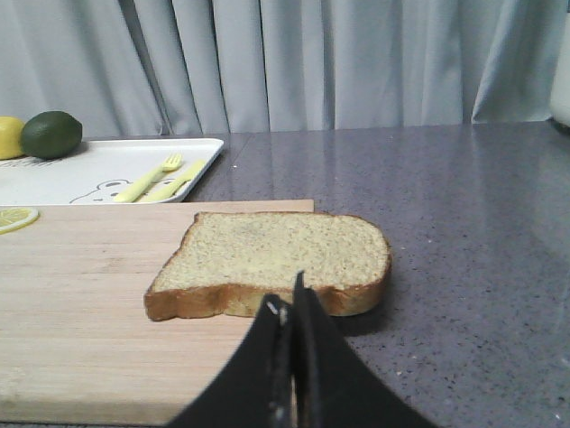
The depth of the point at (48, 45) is 28.9 inches.
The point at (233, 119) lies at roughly 30.4 inches from the camera.
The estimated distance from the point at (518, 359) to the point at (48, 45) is 31.4 inches.
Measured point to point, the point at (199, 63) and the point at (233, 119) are 4.2 inches apart.
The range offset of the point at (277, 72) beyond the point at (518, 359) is 19.5 inches.
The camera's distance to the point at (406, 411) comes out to 2.6 inches.
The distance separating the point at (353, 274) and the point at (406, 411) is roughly 7.6 inches.
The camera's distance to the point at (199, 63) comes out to 28.9 inches.
